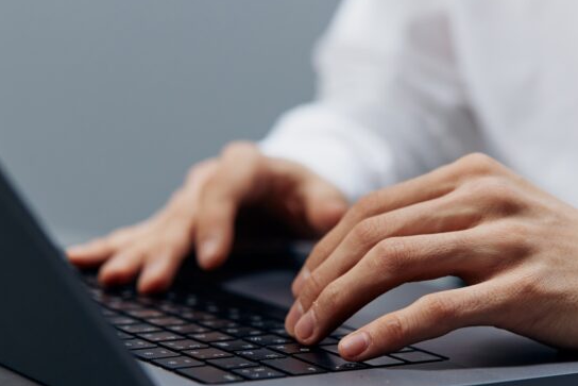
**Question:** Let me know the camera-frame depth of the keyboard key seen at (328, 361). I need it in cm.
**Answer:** Close to 65.9 centimetres.

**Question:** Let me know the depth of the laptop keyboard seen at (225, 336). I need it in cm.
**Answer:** Close to 70.9 centimetres.

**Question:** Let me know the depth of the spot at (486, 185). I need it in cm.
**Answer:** Close to 72.4 centimetres.

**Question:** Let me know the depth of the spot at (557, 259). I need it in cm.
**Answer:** Close to 69.3 centimetres.

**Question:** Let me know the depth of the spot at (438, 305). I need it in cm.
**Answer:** Close to 66.4 centimetres.

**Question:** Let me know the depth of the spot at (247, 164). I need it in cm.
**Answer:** Close to 100.9 centimetres.

